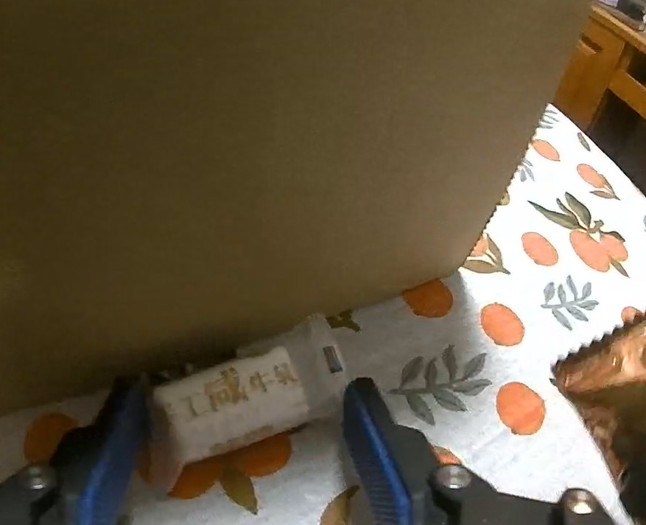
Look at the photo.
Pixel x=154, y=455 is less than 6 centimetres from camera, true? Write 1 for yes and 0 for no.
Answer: 0
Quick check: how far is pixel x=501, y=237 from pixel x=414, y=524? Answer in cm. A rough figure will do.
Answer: 15 centimetres
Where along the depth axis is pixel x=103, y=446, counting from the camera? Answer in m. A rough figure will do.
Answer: 0.08 metres
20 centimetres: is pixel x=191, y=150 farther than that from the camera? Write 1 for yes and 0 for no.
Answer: 0
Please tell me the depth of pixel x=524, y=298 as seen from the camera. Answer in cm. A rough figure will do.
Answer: 17 centimetres
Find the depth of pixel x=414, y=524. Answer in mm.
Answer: 70 millimetres
